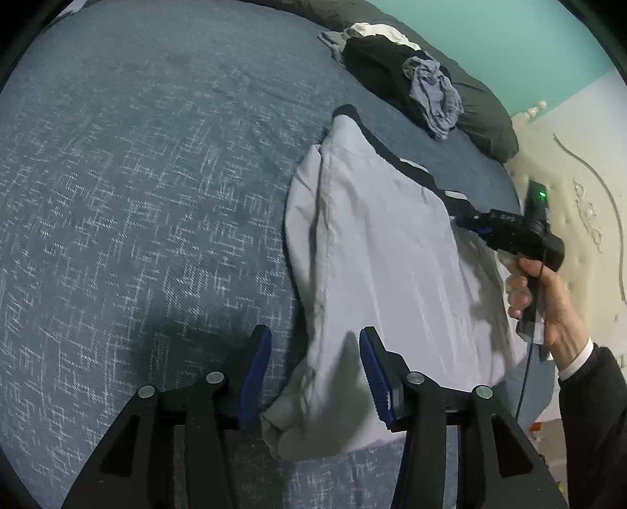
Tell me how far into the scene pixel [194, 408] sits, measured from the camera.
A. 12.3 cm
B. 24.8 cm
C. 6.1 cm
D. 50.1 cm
C.
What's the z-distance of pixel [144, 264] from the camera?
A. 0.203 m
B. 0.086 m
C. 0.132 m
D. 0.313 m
C.
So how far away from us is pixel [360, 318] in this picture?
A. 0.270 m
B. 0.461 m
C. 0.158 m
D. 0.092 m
C.
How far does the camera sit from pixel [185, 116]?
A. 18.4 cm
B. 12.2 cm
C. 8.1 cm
A.
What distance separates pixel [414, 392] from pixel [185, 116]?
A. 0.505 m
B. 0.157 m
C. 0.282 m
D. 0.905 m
C.
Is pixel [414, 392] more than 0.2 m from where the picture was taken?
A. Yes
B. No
B.
